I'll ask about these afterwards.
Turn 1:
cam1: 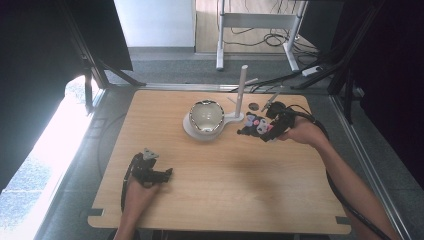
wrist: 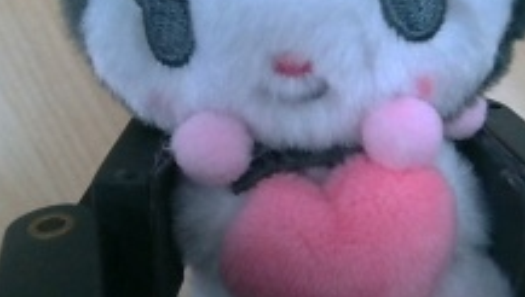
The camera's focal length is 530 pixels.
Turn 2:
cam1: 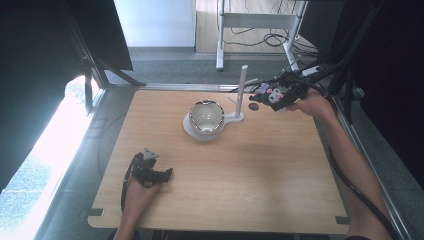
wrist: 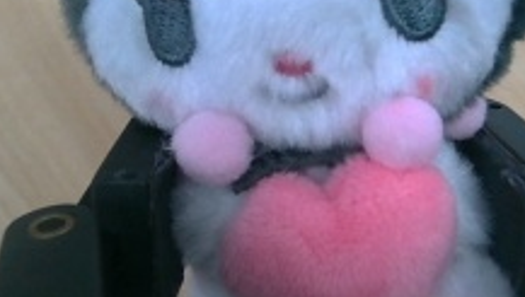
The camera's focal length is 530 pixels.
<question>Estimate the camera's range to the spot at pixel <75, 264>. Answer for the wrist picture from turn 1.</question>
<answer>~6.3 cm.</answer>
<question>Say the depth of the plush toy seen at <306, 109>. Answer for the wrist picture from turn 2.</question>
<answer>~7.4 cm.</answer>
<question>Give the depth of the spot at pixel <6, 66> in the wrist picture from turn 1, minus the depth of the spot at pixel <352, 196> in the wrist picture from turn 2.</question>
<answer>17.1 cm.</answer>
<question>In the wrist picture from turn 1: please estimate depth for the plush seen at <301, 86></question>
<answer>~7.2 cm.</answer>
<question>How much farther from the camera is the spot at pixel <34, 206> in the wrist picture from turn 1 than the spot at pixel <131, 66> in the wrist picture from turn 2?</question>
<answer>17.1 cm.</answer>
